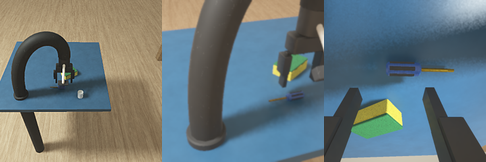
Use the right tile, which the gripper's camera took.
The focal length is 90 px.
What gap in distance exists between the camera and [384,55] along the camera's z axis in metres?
0.126

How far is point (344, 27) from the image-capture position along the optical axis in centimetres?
9.8

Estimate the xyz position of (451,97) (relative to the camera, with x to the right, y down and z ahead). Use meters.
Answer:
(0.098, 0.036, 0.207)

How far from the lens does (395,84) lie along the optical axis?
164mm

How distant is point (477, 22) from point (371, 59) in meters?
0.141

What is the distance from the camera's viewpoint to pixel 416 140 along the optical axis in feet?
1.176

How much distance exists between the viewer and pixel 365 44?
0.113 m

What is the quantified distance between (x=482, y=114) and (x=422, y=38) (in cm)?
27.5

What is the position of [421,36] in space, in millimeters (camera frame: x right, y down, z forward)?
(20, -57, 118)

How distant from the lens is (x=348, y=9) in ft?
0.292

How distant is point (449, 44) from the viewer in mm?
130

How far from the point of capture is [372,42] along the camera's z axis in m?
0.113

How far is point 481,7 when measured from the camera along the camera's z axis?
109 mm

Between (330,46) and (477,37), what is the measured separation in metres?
0.194

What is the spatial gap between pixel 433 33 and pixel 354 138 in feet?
1.258

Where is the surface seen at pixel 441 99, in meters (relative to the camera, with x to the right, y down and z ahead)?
(0.077, 0.041, 0.208)
